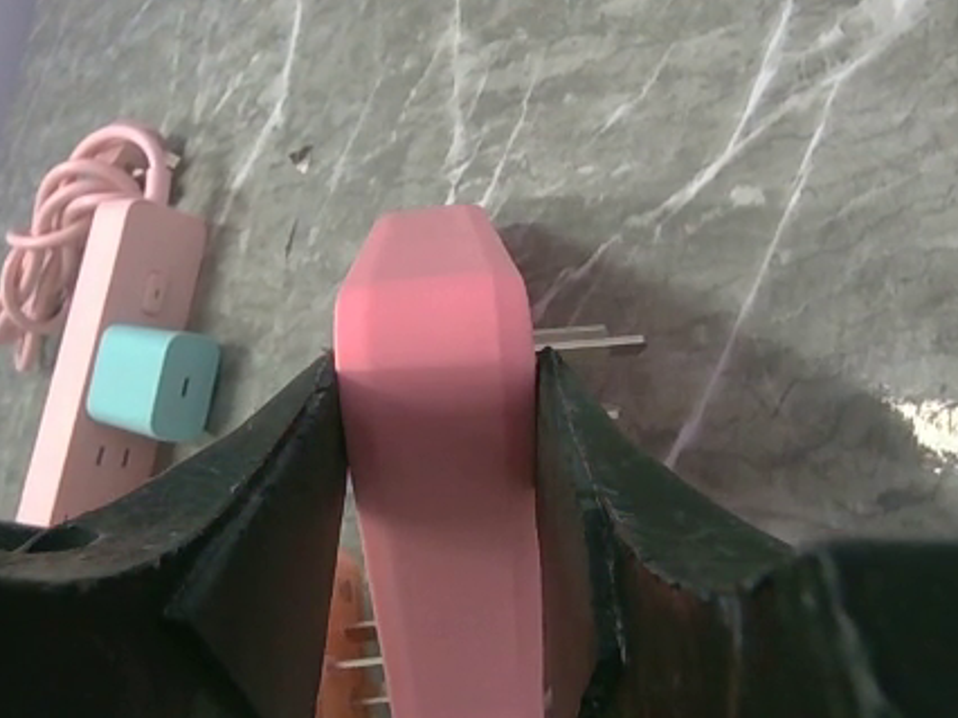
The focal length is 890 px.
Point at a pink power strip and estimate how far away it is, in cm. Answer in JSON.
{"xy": [147, 244], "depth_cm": 37.9}
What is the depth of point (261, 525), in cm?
8.9
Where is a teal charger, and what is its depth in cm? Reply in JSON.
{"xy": [151, 379], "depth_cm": 33.9}
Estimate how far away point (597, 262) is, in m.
0.235
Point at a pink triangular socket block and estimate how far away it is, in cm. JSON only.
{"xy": [432, 311], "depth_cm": 14.1}
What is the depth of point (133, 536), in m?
0.076
